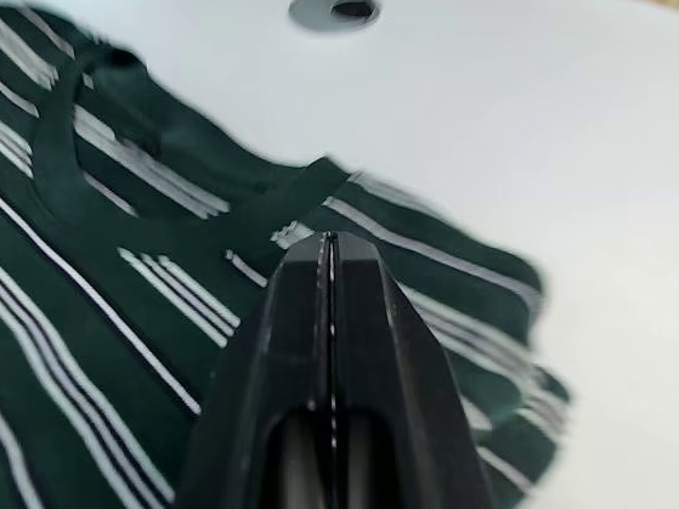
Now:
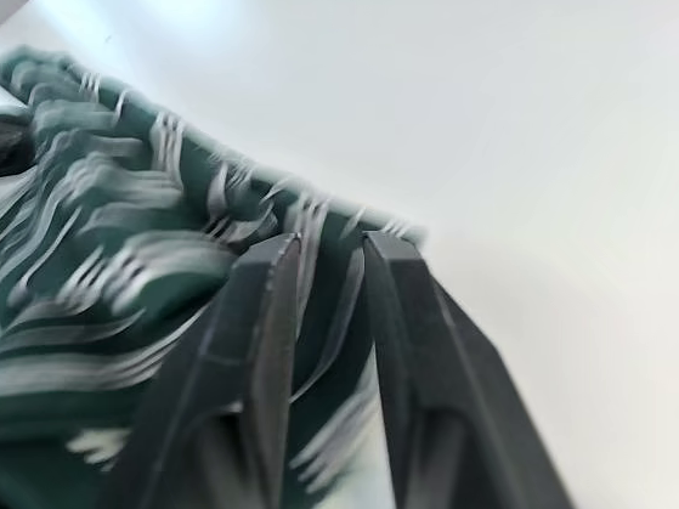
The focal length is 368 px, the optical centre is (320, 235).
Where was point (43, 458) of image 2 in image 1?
out of view
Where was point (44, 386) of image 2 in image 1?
out of view
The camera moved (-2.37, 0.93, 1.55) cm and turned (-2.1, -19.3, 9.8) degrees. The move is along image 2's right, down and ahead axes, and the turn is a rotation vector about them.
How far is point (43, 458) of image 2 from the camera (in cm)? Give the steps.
In image 1: out of view, so can't triangulate
Depth by eye ≈ 11.8 cm
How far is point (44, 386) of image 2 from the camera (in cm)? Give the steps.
In image 1: out of view, so can't triangulate
Depth by eye ≈ 12.8 cm
